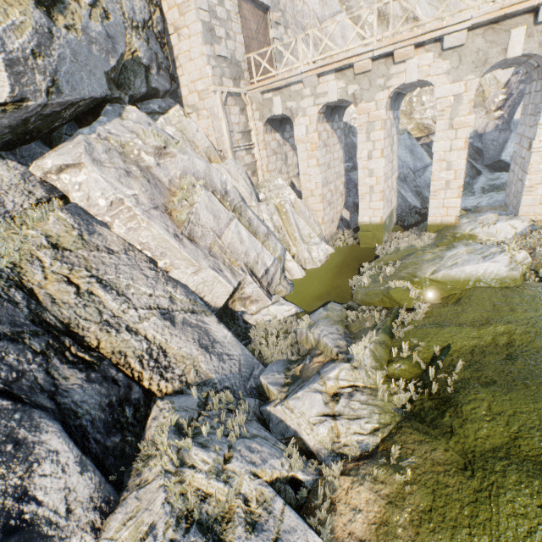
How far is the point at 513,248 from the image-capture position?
7988mm

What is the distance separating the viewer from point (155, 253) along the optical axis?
7922mm

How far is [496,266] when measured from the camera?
768 centimetres

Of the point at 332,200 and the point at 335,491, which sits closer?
the point at 335,491

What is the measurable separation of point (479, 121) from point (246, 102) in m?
19.2

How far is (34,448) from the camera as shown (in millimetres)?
3756

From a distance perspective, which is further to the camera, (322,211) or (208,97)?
(322,211)

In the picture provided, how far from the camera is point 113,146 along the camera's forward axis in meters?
8.09

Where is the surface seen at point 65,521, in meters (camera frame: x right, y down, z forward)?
(-2.71, 3.30, 3.58)

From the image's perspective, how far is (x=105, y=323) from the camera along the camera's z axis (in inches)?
237

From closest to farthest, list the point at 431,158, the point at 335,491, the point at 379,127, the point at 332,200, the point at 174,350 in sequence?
the point at 335,491 < the point at 174,350 < the point at 379,127 < the point at 332,200 < the point at 431,158

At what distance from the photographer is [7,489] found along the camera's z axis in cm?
339

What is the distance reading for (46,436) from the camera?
3.91 metres

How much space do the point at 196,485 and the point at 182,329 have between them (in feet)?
12.1

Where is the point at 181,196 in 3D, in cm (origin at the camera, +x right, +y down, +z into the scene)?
(-292, -245, 886)

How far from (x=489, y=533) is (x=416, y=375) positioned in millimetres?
2782

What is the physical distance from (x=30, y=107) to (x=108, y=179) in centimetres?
204

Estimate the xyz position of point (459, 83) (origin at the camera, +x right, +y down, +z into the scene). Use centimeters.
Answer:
(671, -668, 965)

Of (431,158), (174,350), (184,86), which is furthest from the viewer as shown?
(431,158)

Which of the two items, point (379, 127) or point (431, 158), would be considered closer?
point (379, 127)

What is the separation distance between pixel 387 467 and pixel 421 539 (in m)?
0.94

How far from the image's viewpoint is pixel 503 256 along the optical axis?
7902mm

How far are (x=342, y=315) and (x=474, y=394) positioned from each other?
4254 mm
